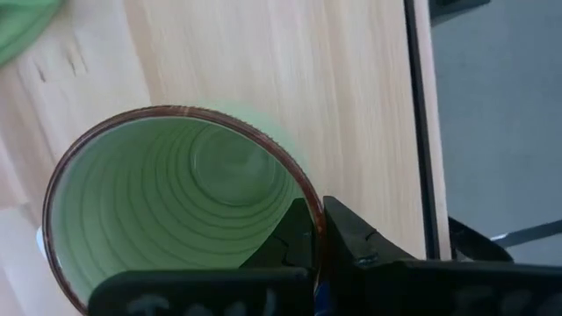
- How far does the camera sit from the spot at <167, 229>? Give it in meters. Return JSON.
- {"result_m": 0.142}
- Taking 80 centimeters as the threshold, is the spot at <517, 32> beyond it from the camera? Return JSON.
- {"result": true}
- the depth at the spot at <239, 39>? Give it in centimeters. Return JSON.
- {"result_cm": 21.4}
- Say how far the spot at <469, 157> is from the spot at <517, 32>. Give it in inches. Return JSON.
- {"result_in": 21.0}
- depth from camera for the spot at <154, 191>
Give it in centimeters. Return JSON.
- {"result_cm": 14.3}
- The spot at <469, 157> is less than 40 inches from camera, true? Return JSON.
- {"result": false}
